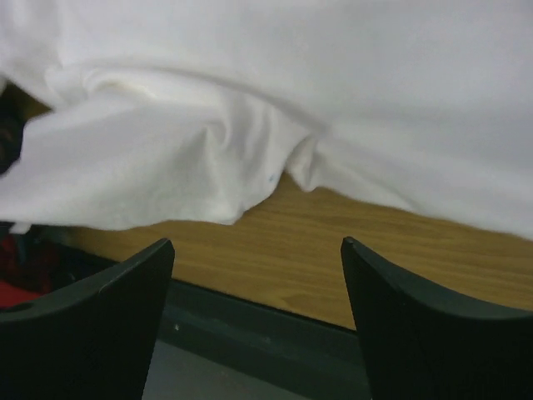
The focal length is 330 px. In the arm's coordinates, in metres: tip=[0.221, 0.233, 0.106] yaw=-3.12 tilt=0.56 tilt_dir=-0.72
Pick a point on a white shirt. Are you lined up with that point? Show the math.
White shirt: at (275, 108)
Spot straight below the gripper: (317, 169)
Offset right in the picture ≈ -0.030 m
Offset up in the picture ≈ 0.039 m
Picture right, in the arm's axes = (cos(yaw), sin(yaw)) = (cos(-3.12), sin(-3.12)) = (-1.000, -0.022)
Picture up, in the arm's axes = (-sin(yaw), cos(yaw)) = (0.022, -1.000)
Move = offset right × picture right + offset up × picture up = -0.030 × (-1.000, -0.022) + 0.039 × (0.022, -1.000) = (0.031, -0.038) m
Goal = tip + move = (0.221, 0.233) + (0.031, -0.038) = (0.252, 0.195) m
Distance to move = √(0.031² + (-0.038)²) = 0.049 m
Lined up (within 0.02 m)? 0.049 ≥ 0.02, so no
